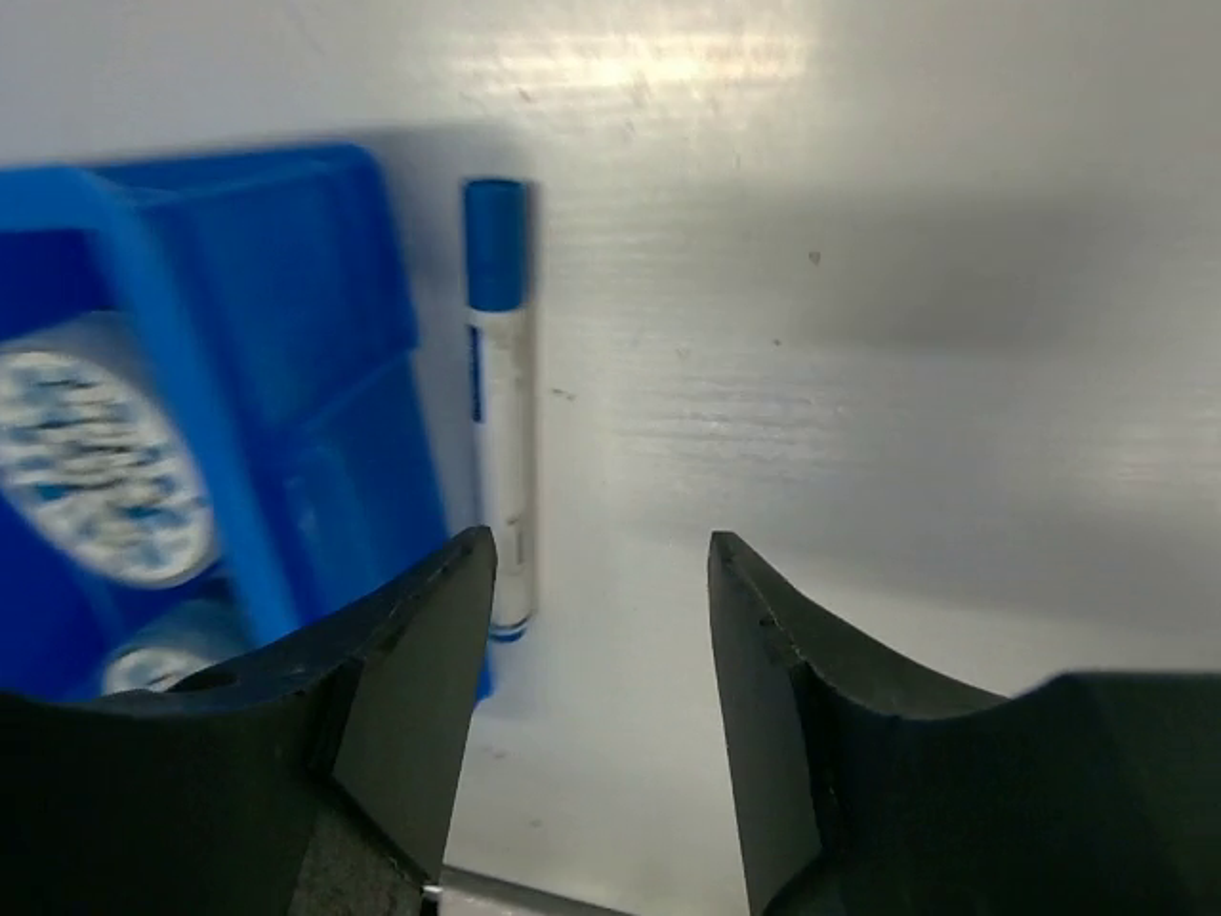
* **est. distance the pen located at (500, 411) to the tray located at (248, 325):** 7.0 centimeters
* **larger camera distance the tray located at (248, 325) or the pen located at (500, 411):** The pen
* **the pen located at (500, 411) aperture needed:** 1.7 centimeters
